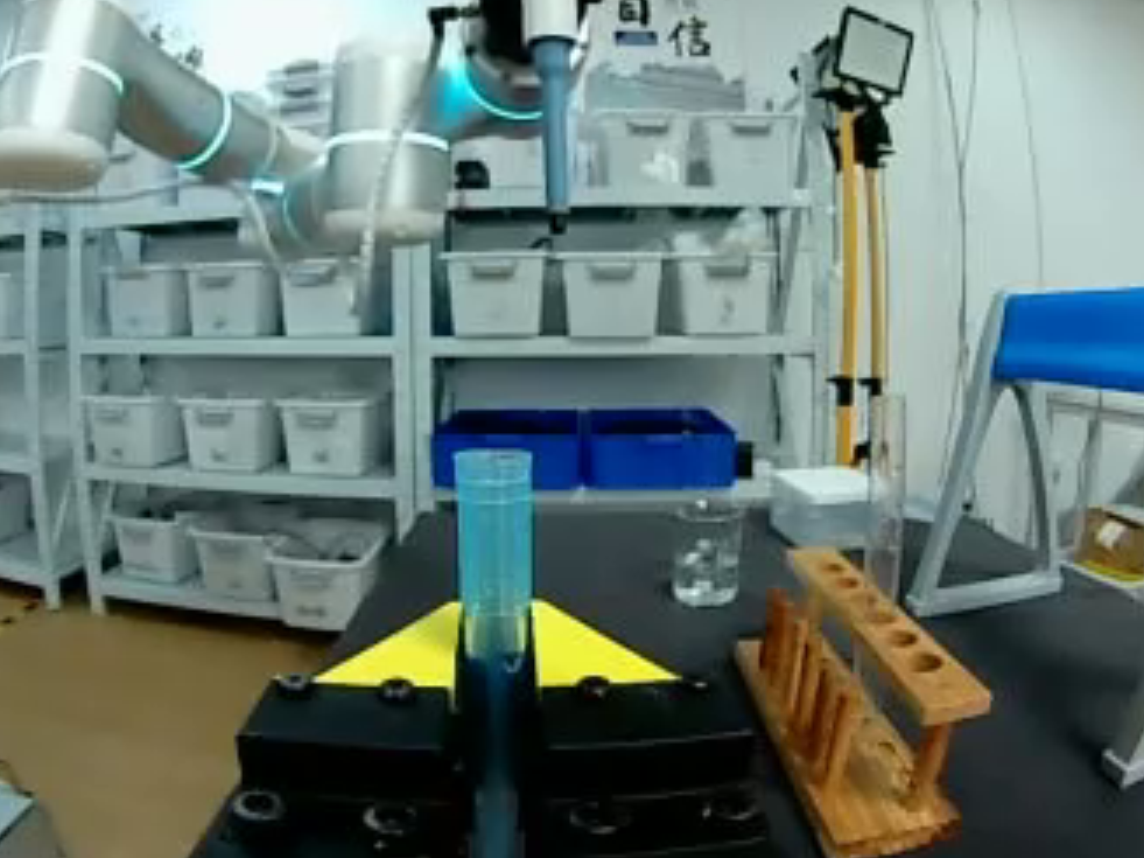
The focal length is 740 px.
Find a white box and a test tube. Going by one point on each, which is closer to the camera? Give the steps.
White box: at (491, 285), depth: about 201.9 cm
Test tube: at (491, 523), depth: about 10.5 cm
Depths: 10.5 < 201.9
Closer: test tube
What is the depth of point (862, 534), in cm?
70.7
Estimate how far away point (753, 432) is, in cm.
251.7
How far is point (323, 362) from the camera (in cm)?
259.0
